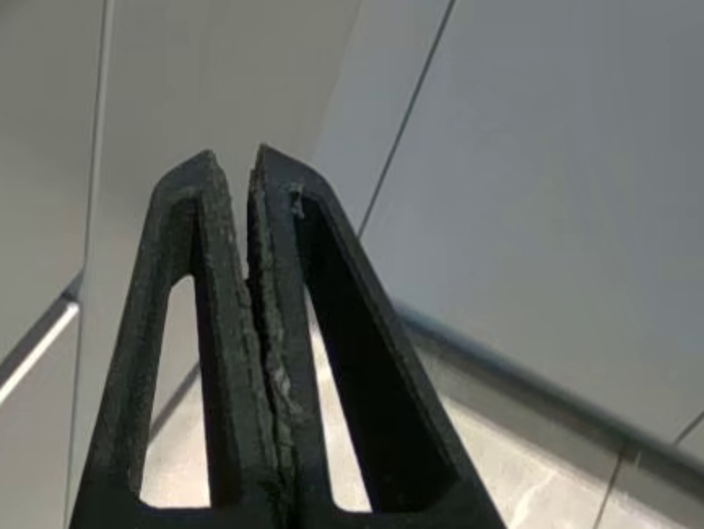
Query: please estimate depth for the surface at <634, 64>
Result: 73.7 cm
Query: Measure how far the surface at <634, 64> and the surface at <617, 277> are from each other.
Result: 19.7 cm
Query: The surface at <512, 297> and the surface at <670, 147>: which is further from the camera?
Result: the surface at <512, 297>
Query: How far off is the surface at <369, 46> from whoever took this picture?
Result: 80.1 cm
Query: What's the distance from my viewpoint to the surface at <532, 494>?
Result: 103.5 cm
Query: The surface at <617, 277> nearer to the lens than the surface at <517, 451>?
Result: yes
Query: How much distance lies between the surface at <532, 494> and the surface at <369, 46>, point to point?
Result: 46.7 cm
